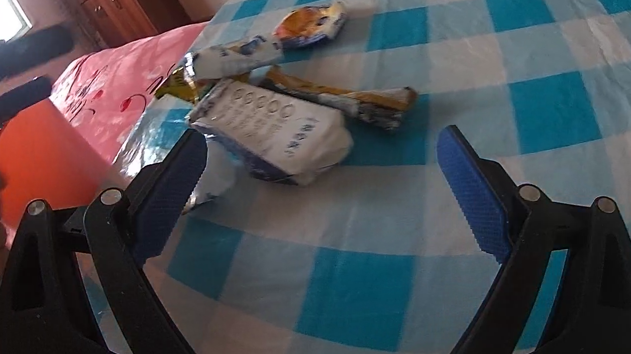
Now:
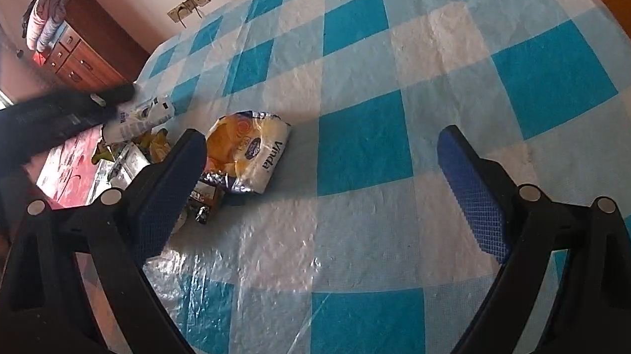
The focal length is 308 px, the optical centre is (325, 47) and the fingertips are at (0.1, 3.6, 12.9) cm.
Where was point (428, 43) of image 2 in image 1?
[592, 41]
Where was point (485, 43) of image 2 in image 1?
out of view
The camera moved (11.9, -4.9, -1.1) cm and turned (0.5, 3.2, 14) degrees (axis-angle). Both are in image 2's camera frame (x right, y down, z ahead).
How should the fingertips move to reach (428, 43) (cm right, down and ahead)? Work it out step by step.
In image 1: (592, 41)
Lens distortion: too large to triangulate
Depth by eye ≈ 18.8 cm
Right of the camera ≈ 6.6 cm
Down from the camera ≈ -0.3 cm
Offset = (right, down, depth) − fingertips = (6.6, -0.3, 18.8) − (0.1, 3.6, 12.9) = (6.5, -3.9, 5.9) cm
Between the fingers? no
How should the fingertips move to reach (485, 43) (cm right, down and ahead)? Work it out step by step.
In image 1: out of view, so can't triangulate
Depth by eye ≈ 16.4 cm
Right of the camera ≈ 9.4 cm
Down from the camera ≈ -0.3 cm
Offset = (right, down, depth) − fingertips = (9.4, -0.3, 16.4) − (0.1, 3.6, 12.9) = (9.3, -3.9, 3.5) cm
Between the fingers? no
